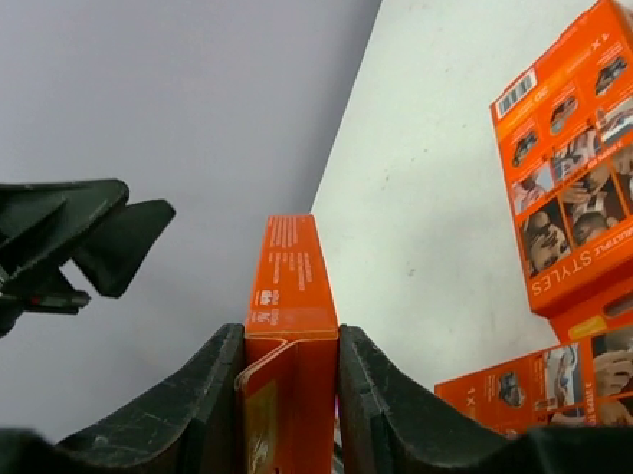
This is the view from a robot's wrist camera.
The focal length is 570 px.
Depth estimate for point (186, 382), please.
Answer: 10.0 cm
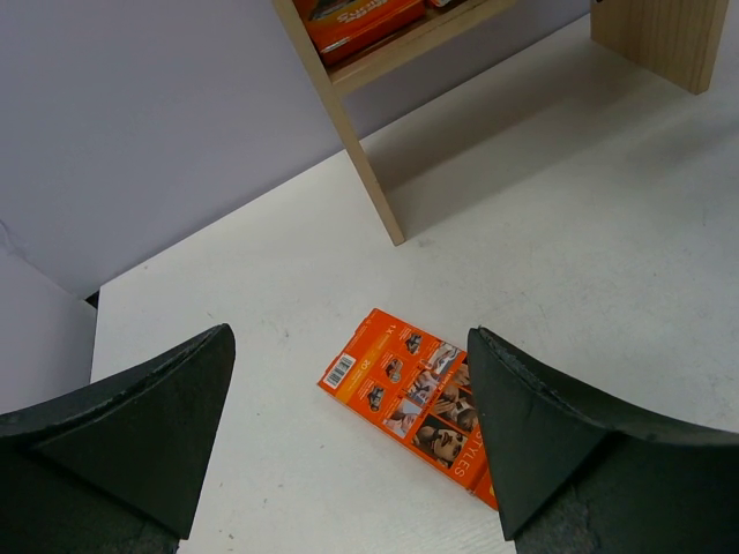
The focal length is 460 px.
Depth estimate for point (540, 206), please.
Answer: 50.2 cm
